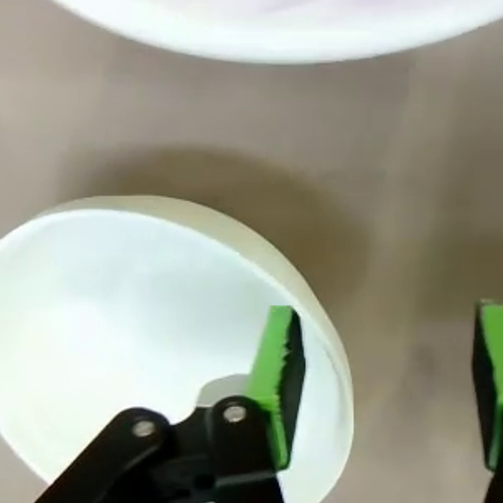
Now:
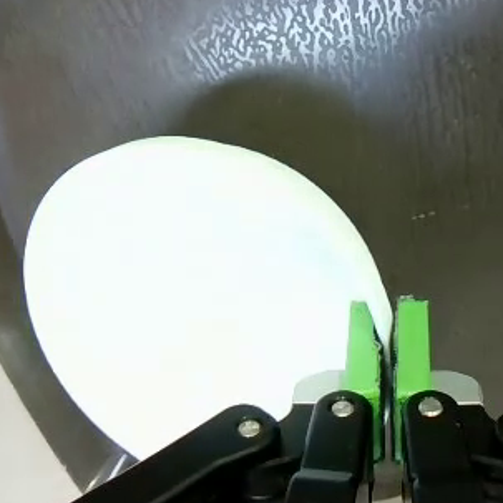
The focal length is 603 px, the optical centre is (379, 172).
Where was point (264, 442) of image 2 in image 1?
on the gripper
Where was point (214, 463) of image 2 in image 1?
on the gripper
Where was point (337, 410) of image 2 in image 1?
on the gripper
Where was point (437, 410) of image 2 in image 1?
on the gripper
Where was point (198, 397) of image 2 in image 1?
out of view
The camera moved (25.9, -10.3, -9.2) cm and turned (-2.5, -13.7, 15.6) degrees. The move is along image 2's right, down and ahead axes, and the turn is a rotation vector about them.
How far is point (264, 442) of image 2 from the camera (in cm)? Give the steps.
In image 1: it moves with the camera, so can't triangulate
Depth ≈ 9.1 cm
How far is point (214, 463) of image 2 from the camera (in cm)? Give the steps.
In image 1: it moves with the camera, so can't triangulate
Depth ≈ 8.5 cm
